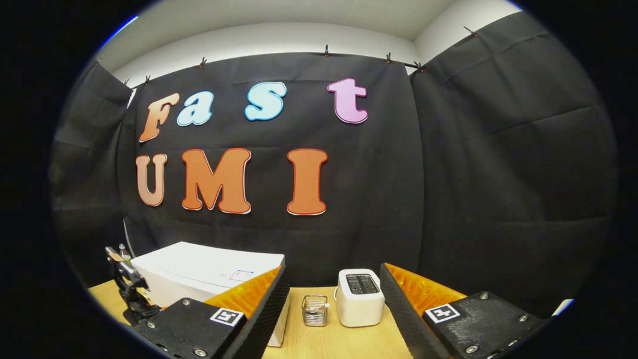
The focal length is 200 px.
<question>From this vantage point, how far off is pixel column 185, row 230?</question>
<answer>Close to 0.689 metres.</answer>
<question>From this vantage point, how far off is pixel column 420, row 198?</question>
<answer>Close to 0.763 metres.</answer>
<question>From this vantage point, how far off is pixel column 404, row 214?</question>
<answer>Close to 0.752 metres.</answer>
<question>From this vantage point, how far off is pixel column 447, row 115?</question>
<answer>Close to 0.678 metres.</answer>
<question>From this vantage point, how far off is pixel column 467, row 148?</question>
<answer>Close to 0.585 metres.</answer>
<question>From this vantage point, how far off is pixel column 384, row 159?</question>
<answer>Close to 0.778 metres.</answer>
